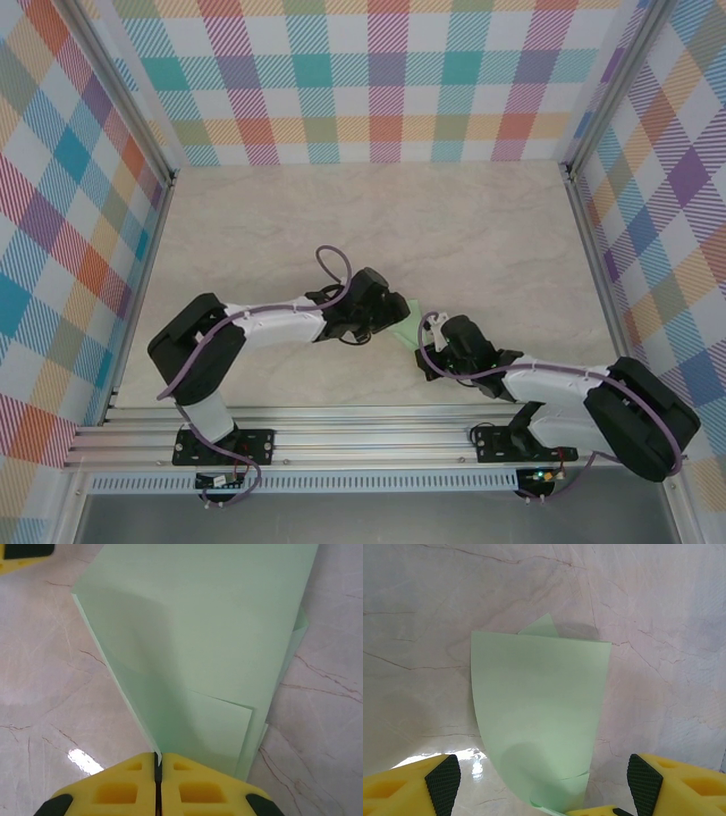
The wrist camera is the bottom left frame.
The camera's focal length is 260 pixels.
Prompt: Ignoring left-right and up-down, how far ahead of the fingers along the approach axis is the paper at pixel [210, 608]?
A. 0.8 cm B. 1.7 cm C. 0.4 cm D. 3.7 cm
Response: D.

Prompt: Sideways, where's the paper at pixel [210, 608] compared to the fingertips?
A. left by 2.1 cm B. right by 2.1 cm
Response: B.

